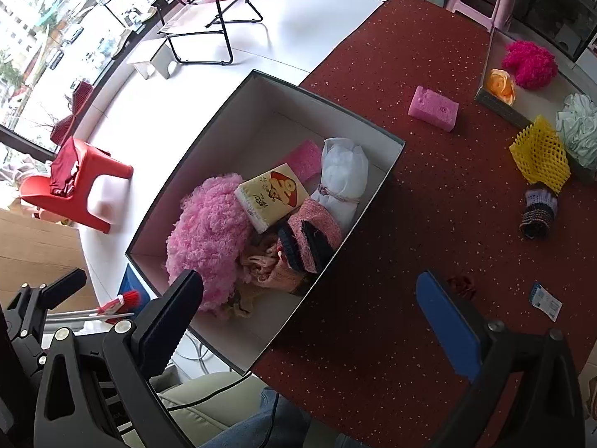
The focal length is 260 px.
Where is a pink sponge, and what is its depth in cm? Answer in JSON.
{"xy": [304, 160], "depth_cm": 32.2}
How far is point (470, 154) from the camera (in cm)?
30.8
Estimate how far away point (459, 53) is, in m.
0.350
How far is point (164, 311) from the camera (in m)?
0.077
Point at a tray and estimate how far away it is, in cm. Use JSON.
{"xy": [502, 108], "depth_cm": 29.4}
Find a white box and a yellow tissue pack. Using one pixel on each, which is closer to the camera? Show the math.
White box: at (273, 98), depth ≈ 32.8 cm
Yellow tissue pack: at (273, 194), depth ≈ 27.0 cm
Depths: 27.0 < 32.8
Closer: yellow tissue pack
